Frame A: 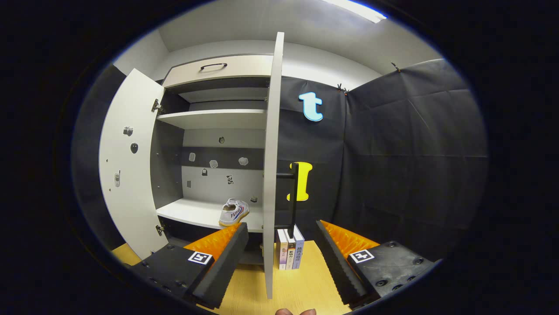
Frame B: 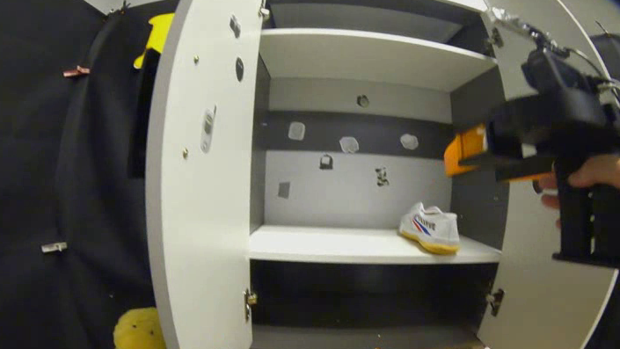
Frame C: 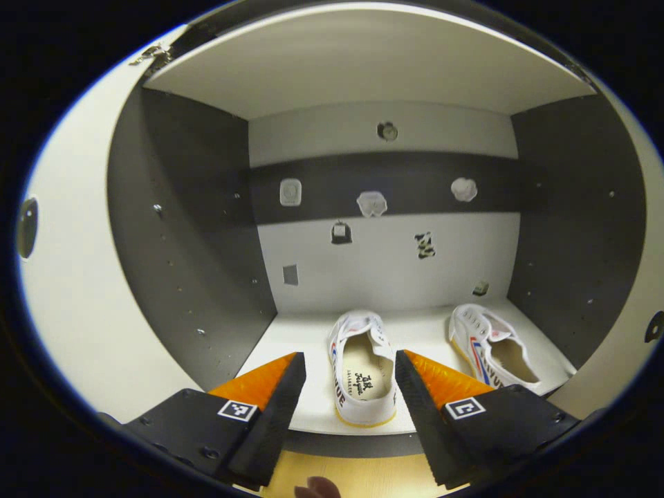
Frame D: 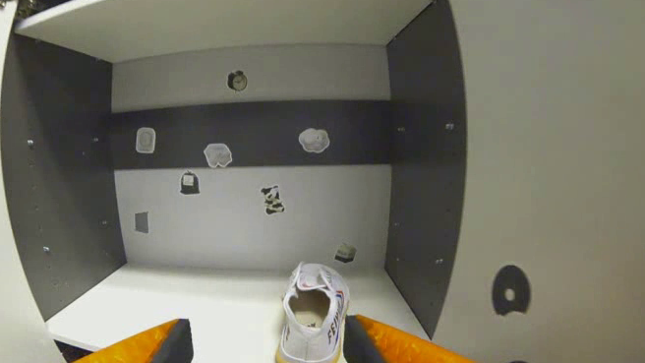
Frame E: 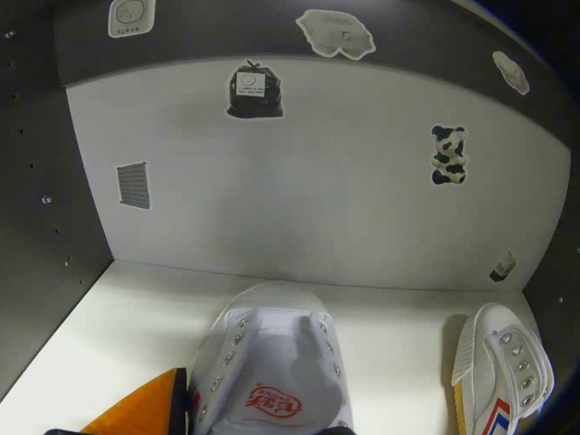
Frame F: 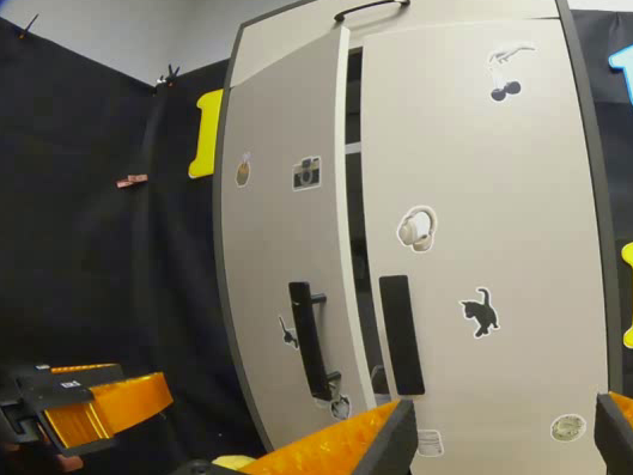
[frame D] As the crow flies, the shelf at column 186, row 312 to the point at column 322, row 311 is 8 inches.
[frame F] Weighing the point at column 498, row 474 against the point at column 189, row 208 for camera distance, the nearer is the point at column 498, row 474.
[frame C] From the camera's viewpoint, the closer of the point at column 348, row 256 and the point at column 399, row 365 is the point at column 399, row 365.
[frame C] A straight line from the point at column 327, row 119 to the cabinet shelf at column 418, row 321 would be 16 inches long.
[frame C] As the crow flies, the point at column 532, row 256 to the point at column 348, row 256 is 13 inches.
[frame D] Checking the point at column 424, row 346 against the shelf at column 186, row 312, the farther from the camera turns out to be the shelf at column 186, row 312.
